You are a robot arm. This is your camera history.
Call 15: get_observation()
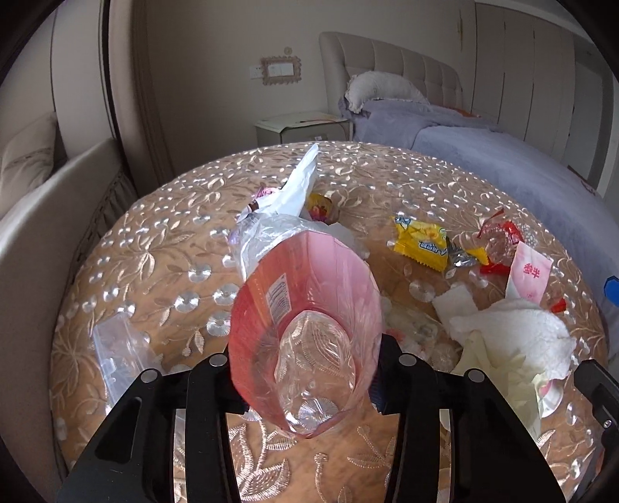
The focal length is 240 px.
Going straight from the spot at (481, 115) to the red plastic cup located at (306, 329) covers 375.6 centimetres.
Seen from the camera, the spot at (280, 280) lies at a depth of 9.7 centimetres.
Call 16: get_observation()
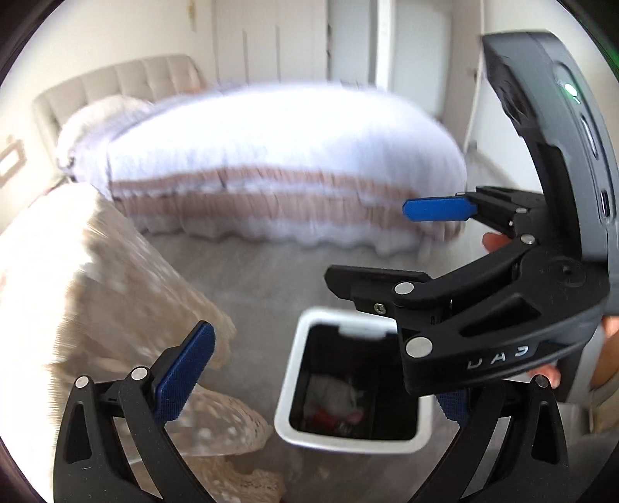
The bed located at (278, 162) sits 65.0 centimetres from the camera.
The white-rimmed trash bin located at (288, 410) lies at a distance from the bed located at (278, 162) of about 61.7 centimetres.
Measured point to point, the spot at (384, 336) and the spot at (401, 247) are 51.6 centimetres apart.
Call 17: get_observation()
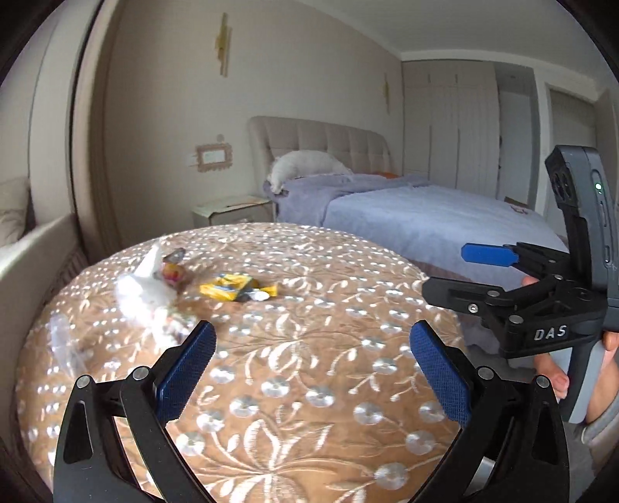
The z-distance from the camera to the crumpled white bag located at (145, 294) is 22.2 centimetres.
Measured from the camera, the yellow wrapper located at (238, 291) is 30.6 centimetres away.
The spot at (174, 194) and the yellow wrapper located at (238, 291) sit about 143.0 centimetres from each other.
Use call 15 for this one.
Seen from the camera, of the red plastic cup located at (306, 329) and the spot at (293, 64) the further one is the spot at (293, 64).
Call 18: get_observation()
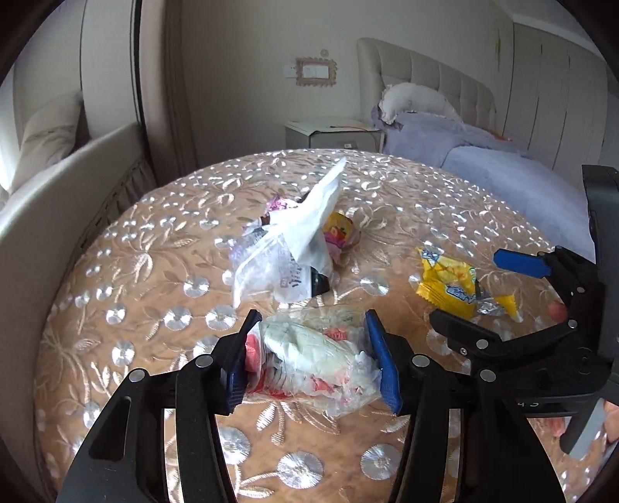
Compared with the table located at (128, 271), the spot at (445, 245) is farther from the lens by 4.2 centimetres.
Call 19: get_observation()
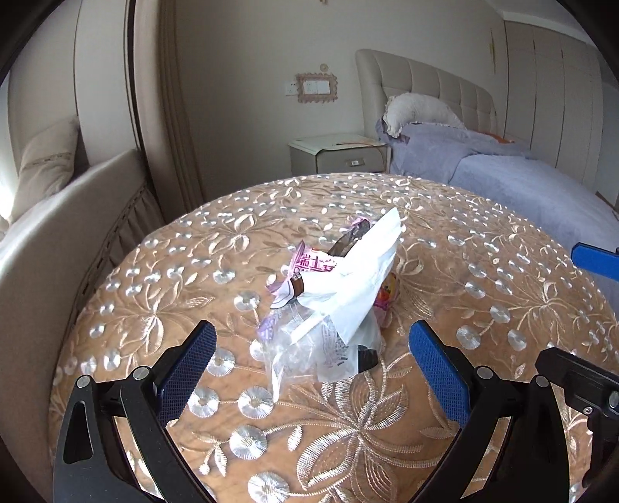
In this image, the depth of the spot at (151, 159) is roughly 64.4 centimetres.
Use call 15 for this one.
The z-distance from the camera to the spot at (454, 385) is 6.4 centimetres.
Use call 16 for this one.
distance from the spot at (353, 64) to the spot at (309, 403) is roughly 391.9 centimetres
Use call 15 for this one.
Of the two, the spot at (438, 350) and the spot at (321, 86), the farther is the spot at (321, 86).
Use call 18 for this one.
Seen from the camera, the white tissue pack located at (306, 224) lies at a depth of 15.7 centimetres.
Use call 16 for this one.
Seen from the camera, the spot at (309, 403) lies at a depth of 45.7 centimetres.
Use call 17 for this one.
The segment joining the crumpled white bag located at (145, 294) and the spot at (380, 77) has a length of 342.2 centimetres.
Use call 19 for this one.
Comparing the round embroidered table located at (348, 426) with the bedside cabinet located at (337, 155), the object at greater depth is the bedside cabinet.
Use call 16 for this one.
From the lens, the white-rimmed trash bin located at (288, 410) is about 25.7 centimetres away.
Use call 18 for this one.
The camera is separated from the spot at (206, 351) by 14.9 centimetres.
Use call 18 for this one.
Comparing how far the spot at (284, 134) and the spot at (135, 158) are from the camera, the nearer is the spot at (135, 158).
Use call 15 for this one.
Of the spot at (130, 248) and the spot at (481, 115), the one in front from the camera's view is the spot at (130, 248).
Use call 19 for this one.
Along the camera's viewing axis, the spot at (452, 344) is 15.9 centimetres out.
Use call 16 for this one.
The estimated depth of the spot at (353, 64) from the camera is 261.9 centimetres.
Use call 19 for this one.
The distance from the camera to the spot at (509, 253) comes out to 24.3 centimetres.
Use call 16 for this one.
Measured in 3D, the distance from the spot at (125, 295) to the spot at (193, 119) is 73.6 centimetres.
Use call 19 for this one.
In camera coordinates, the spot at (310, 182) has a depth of 43.0 centimetres.
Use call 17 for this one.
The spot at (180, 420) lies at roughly 15.1 centimetres from the camera.
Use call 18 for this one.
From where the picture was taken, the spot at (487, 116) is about 166.6 centimetres away.
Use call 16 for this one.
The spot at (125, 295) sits 14.1 centimetres from the camera.
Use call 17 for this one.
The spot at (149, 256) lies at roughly 28.8 centimetres from the camera.
